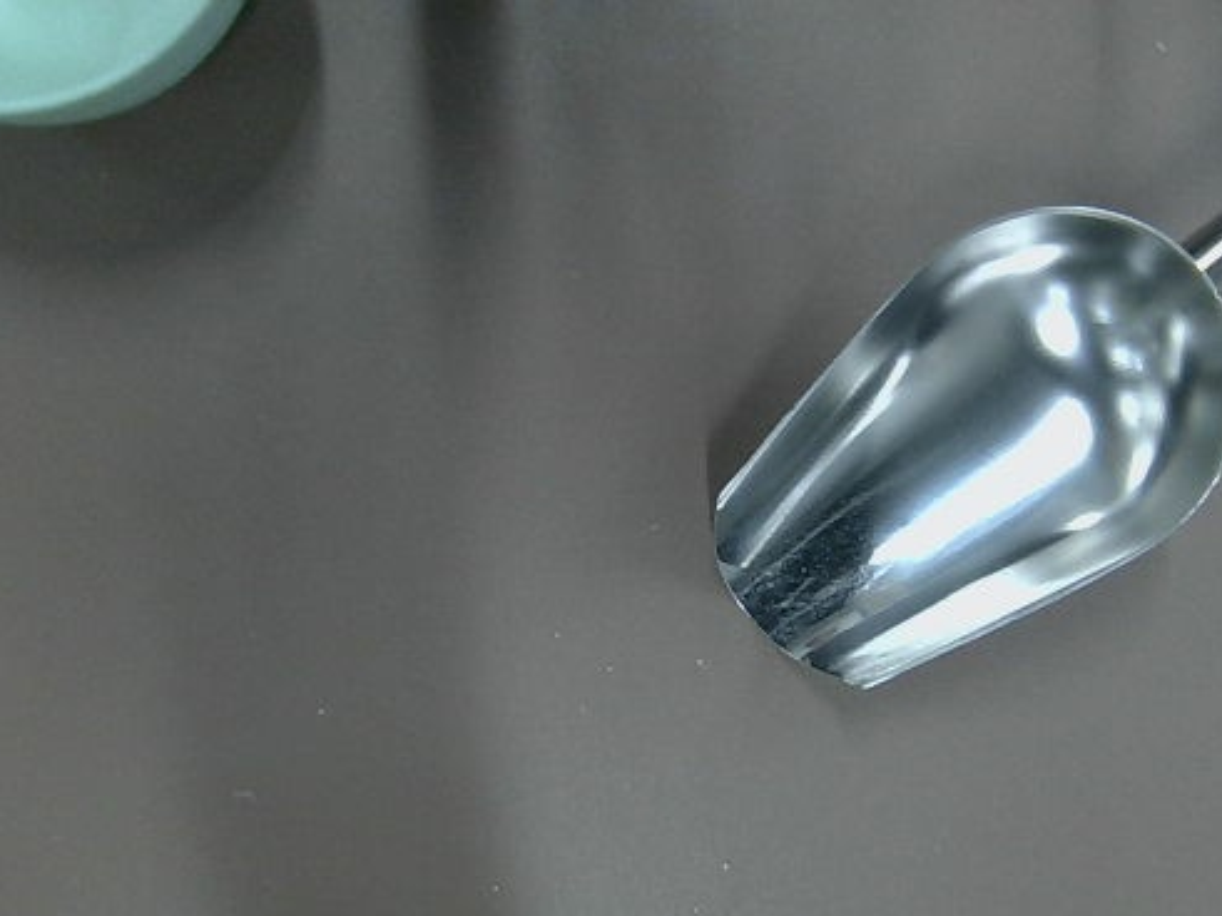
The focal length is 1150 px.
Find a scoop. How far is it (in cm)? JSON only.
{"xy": [986, 451], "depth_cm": 32.1}
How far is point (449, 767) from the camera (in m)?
0.347
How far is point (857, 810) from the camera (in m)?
0.350
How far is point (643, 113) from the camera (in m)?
0.335
